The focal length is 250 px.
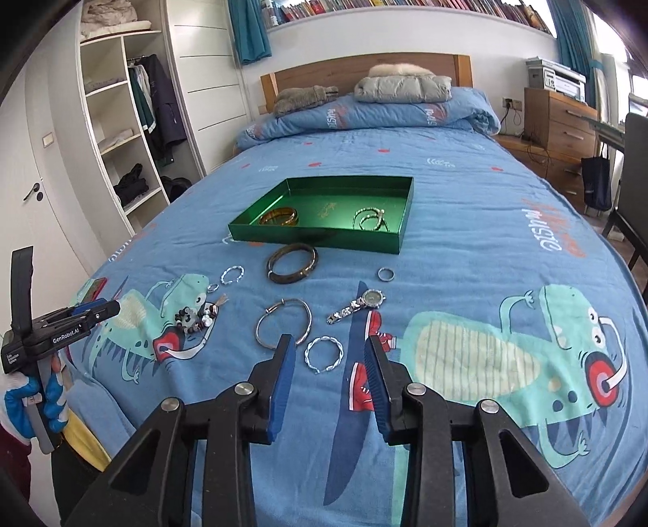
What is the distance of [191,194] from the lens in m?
0.84

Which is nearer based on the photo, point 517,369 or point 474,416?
point 474,416

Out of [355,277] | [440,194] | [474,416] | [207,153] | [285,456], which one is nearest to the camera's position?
[474,416]

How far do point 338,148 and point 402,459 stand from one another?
0.98 meters

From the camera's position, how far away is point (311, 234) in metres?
0.36

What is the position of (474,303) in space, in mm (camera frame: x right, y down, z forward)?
(163, 30, 248)

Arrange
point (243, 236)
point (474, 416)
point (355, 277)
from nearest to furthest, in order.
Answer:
1. point (474, 416)
2. point (355, 277)
3. point (243, 236)

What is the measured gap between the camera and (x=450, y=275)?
0.944ft

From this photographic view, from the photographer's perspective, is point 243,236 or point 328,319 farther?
point 243,236

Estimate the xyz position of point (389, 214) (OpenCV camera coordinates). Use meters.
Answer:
(0.103, -0.107, 0.414)

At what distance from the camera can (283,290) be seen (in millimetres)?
321

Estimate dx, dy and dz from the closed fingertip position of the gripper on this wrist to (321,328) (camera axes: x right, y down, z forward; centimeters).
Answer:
(-1.0, 1.9, 13.8)

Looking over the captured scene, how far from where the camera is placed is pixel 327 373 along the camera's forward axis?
0.745 ft

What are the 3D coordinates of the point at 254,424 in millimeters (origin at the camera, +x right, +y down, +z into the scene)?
(-23, 45, 64)

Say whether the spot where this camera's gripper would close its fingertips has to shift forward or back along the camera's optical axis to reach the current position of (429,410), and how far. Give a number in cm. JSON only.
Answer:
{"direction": "back", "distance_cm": 6.6}

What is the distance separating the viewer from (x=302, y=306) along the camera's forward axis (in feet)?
0.96

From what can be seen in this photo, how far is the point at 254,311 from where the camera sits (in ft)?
1.00

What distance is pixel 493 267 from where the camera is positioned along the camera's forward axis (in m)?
0.28

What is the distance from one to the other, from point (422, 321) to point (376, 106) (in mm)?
1311

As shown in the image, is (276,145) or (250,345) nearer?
(250,345)

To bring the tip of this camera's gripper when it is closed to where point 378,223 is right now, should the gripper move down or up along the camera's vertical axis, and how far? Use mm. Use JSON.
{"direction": "up", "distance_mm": 120}

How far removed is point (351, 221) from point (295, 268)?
0.14 m

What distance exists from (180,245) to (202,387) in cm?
37.9

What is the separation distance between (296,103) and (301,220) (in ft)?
3.95

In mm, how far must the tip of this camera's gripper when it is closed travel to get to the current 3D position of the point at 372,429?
112

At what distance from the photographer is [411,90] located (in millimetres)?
1001

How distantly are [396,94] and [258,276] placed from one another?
49.85 inches
